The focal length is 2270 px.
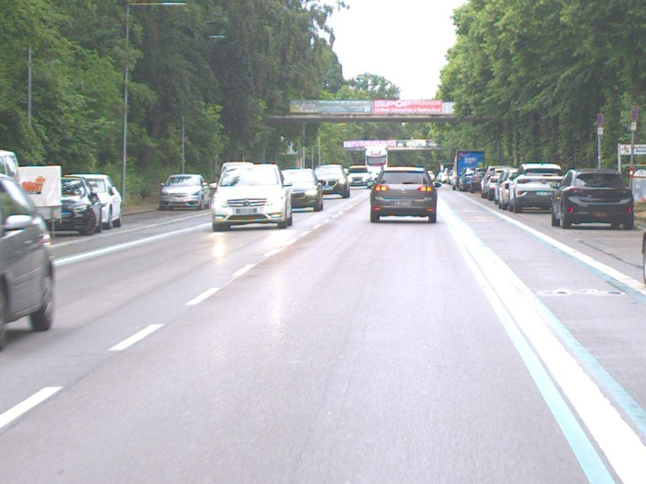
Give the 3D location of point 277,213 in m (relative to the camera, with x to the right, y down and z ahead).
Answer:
(-1.08, -0.68, 54.12)

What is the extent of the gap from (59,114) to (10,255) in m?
52.8

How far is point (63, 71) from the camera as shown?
6826 cm

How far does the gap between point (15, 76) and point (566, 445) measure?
166 ft

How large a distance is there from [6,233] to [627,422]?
722cm

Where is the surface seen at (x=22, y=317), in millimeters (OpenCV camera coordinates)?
(-2405, 599, 18335)

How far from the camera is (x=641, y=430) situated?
12.7m

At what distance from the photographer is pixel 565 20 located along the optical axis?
70.3 metres

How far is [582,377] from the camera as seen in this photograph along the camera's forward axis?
1588 cm

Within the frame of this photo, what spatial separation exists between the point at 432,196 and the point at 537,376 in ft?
139

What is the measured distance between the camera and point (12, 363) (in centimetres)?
1673

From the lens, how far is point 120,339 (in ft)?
62.1

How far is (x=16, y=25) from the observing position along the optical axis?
61.1 metres

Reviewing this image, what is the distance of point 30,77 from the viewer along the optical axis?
62.9m

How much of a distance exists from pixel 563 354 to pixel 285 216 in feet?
121

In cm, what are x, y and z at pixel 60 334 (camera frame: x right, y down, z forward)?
(-234, 81, 2036)

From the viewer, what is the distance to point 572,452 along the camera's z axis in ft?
38.6

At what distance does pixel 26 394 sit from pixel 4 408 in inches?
29.1
